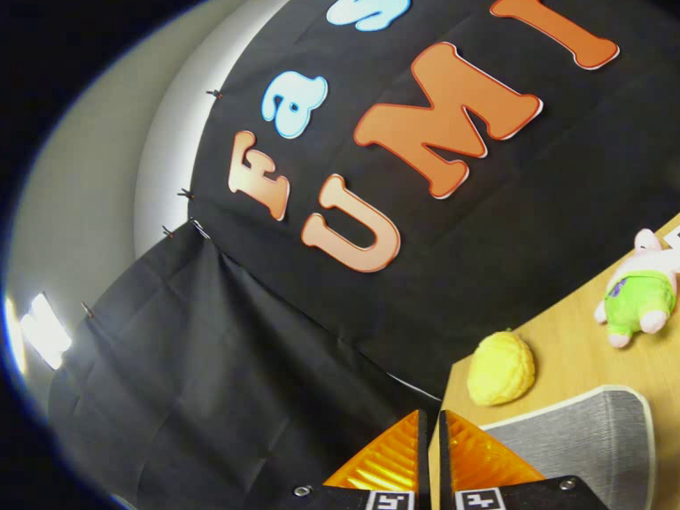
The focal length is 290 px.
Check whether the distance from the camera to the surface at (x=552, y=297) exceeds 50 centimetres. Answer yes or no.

Yes.

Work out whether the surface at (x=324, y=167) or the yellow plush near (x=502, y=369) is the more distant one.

surface at (x=324, y=167)

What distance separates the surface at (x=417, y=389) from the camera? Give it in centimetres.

103.6

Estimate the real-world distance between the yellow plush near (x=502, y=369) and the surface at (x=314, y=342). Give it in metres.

0.725

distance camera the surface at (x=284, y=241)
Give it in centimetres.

102.6

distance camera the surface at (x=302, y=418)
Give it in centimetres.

83.2

